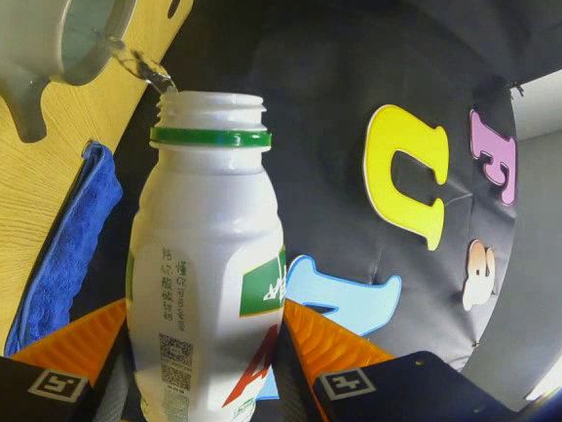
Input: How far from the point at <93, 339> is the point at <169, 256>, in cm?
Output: 5.6
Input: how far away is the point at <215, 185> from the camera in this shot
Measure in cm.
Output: 8.5
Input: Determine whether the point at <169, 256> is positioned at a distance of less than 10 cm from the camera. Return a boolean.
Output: True
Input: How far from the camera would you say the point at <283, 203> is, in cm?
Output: 52.4
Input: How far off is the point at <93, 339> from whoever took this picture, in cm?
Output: 9.2
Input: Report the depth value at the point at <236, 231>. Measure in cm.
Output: 8.6
